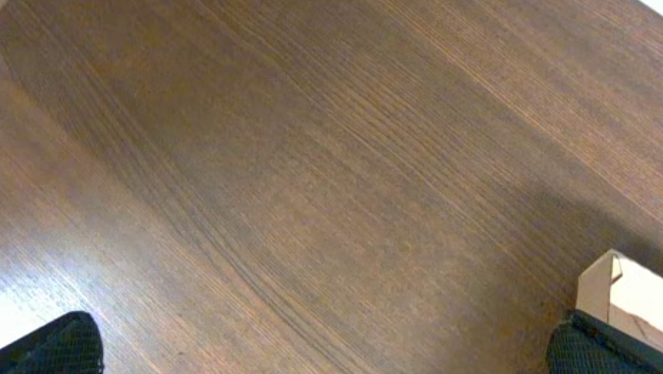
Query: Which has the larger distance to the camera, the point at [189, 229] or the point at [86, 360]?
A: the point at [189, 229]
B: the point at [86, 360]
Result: A: the point at [189, 229]
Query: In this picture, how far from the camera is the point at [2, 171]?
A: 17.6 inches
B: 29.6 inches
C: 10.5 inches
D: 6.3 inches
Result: A: 17.6 inches
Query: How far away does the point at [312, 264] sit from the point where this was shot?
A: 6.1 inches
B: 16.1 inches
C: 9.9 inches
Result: B: 16.1 inches
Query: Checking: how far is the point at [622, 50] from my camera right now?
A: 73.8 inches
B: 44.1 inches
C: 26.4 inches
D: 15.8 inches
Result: D: 15.8 inches
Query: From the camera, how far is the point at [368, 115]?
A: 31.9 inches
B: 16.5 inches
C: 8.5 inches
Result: B: 16.5 inches
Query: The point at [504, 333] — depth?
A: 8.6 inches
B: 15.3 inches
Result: B: 15.3 inches
